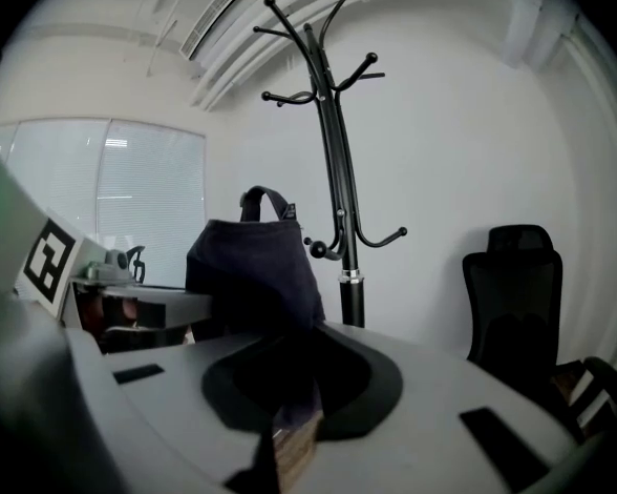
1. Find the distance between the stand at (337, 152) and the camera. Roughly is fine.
Roughly 272 mm
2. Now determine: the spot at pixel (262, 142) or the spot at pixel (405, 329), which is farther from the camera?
The spot at pixel (262, 142)
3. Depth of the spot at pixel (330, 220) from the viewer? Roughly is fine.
Roughly 1007 mm
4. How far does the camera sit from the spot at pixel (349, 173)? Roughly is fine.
Roughly 282 mm
